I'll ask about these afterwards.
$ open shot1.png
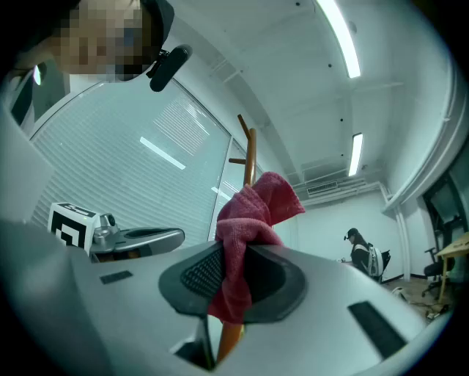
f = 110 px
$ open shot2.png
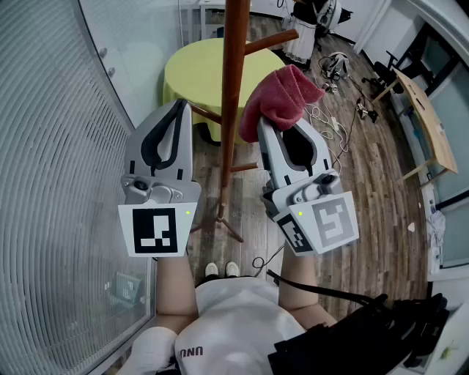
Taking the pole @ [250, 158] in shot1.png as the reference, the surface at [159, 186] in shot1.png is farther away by 187 millimeters.
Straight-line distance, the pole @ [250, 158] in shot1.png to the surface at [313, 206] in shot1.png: 3434 millimeters.
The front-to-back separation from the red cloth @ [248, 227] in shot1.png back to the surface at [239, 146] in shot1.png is 1119 millimeters.
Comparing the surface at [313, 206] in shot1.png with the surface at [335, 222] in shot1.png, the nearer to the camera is the surface at [335, 222] in shot1.png.
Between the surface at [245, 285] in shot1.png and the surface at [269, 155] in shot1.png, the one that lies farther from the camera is the surface at [269, 155] in shot1.png.
